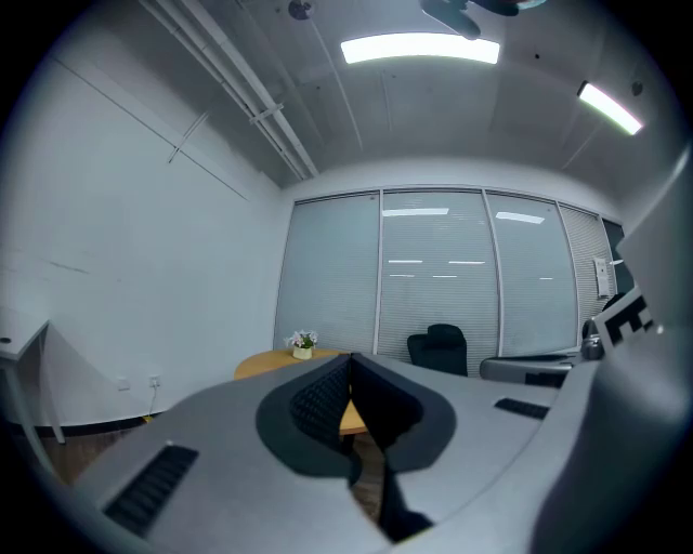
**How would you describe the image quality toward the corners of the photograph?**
The corners fade to black because of the circular fisheye view.

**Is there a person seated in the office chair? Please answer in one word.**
No

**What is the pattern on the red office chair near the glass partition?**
The chair is black, not red.

**Need depth of point (253, 205) from the camera. [cm] Number only.**
154

**Point (415, 160) vs point (489, 269), which is nearer the lens?**
point (489, 269)

**checking depth order, the table at pixel (271, 364) or point (410, 202) nearer the camera?**
table at pixel (271, 364)

